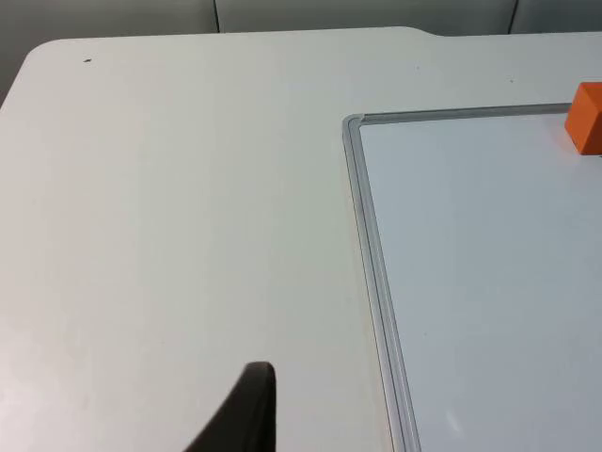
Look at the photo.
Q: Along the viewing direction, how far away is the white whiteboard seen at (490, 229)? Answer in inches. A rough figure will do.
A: 20
